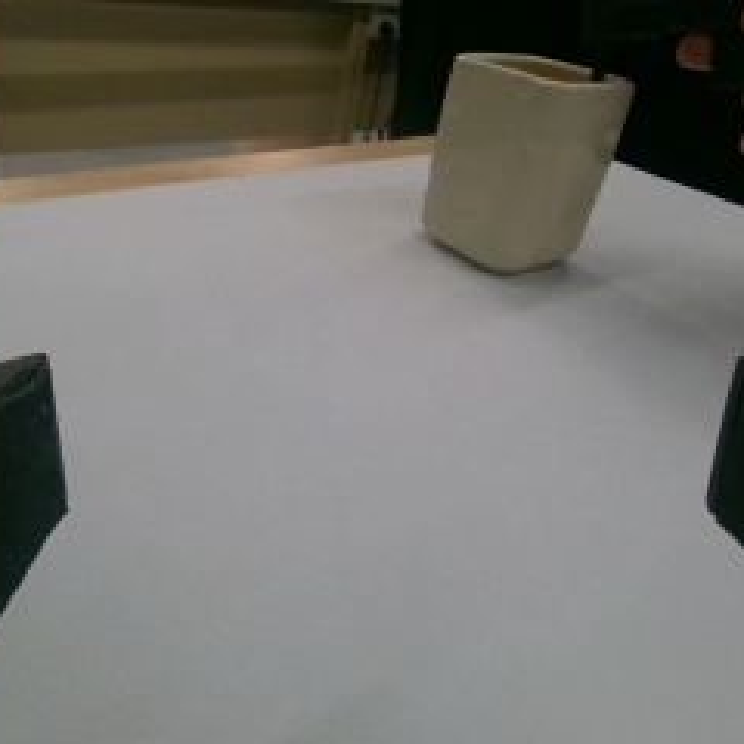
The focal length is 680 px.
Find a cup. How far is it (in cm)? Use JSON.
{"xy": [522, 153], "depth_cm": 35.5}
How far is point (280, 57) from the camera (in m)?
1.82
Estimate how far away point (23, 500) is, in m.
0.08
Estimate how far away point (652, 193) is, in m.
0.58
